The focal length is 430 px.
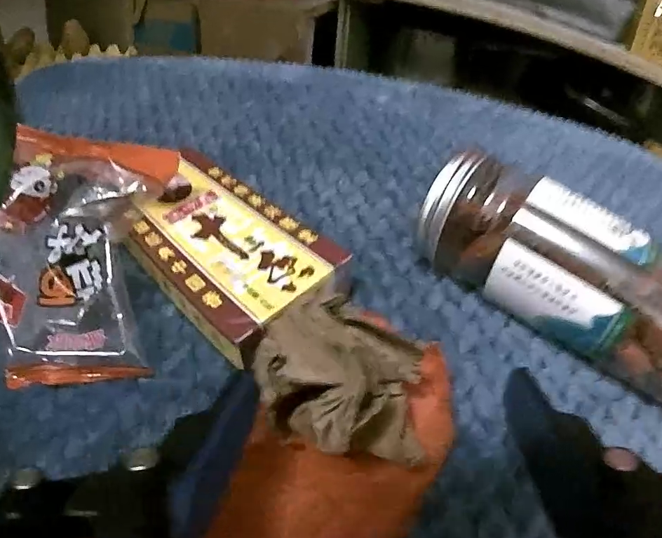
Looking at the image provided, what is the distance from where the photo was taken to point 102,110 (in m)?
0.28

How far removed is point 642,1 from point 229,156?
2.157 ft

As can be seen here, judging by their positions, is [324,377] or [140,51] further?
[140,51]

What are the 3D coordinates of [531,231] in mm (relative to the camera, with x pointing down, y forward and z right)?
(-14, 146, 73)

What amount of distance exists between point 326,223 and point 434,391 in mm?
102

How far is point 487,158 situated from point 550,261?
5.2 centimetres

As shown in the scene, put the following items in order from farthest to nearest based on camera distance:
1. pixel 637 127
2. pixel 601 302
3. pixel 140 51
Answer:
pixel 140 51 > pixel 637 127 > pixel 601 302

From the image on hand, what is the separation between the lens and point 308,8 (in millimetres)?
537

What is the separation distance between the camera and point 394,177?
235 millimetres

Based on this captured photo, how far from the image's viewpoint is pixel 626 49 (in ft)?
1.62

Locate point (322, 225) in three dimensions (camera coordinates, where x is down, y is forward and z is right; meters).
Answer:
(-0.021, 0.207, -0.004)

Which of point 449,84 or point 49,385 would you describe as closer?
point 49,385

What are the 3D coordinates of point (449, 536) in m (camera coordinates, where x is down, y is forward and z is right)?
(0.082, 0.109, 0.033)

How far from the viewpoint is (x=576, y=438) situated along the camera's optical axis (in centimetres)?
7.5

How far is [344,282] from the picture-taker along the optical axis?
0.17m

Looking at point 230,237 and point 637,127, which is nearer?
point 230,237

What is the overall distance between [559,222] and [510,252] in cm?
2.2

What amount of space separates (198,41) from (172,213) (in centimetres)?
54.7

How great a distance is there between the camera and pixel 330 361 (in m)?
0.11

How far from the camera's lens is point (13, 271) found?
0.14 meters

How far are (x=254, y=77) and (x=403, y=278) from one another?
0.21 metres

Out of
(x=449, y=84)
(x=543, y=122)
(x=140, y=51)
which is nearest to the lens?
(x=543, y=122)

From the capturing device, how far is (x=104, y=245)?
14.9 centimetres
